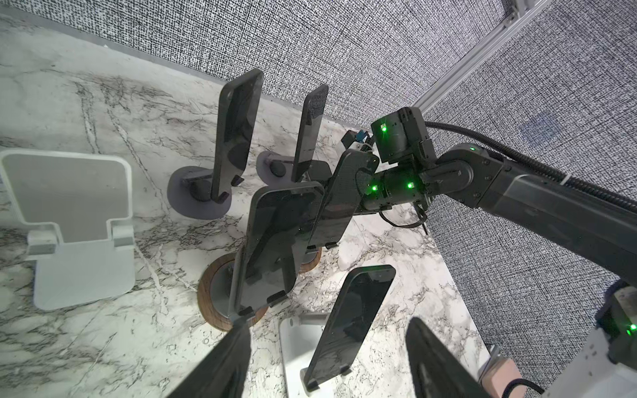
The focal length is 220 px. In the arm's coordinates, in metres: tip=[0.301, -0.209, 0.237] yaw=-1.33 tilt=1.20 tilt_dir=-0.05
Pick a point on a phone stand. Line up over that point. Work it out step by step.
Phone stand: at (69, 191)
Spot straight below the gripper: (199, 365)
Error right in the image ≈ -0.144 m
Error up in the image ≈ 0.098 m
Image right, in the arm's axes = (cos(yaw), sin(yaw)) = (cos(-1.33), sin(-1.33)) = (0.238, -0.971)
Image up, in the arm's axes = (-sin(yaw), cos(yaw)) = (0.971, 0.238)
Move = error right · image right + error up · image up = -0.144 · (0.238, -0.971) + 0.098 · (0.971, 0.238) = (0.061, 0.163) m
Goal = tip + move = (0.301, -0.209) + (0.061, 0.163) = (0.362, -0.046) m
Distance to move = √(0.061² + 0.163²) = 0.174 m
Lined up before moving (within 0.02 m)? 0.174 ≥ 0.02, so no
